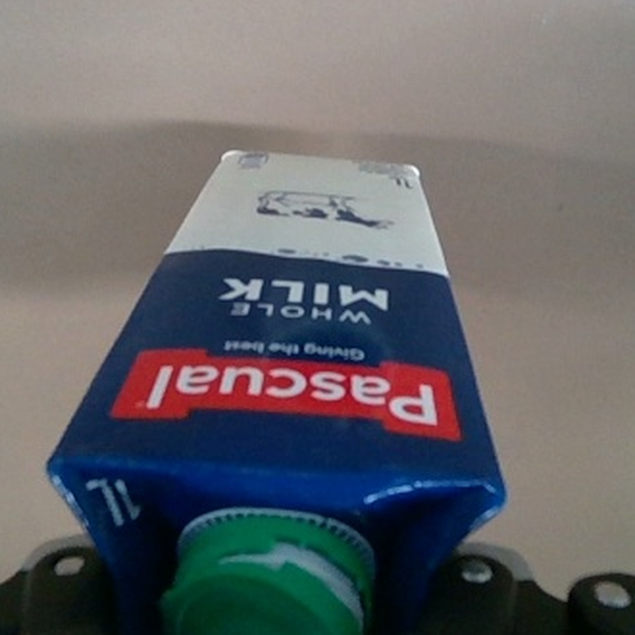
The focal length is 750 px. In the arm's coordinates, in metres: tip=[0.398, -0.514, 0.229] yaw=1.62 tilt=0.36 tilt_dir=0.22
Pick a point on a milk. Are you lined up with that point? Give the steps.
Milk: pixel (299, 356)
Spot straight below the gripper: (283, 171)
Error right in the image ≈ 0.004 m
Error up in the image ≈ 0.052 m (measured in the arm's xy plane; from this camera angle, the point appears below the landing spot)
Image right, in the arm's axes = (cos(yaw), sin(yaw)) = (cos(1.62), sin(1.62)) = (-0.049, 0.999)
Image up, in the arm's axes = (-sin(yaw), cos(yaw)) = (-0.999, -0.049)
Move = error right × image right + error up × image up = 0.004 × (-0.049, 0.999) + 0.052 × (-0.999, -0.049) = (-0.052, 0.001) m
Target = tip + move = (0.398, -0.514) + (-0.052, 0.001) = (0.346, -0.513) m
Distance to move = √((-0.052)² + 0.001²) = 0.052 m
Lined up (within 0.02 m)? 0.052 ≥ 0.02, so no
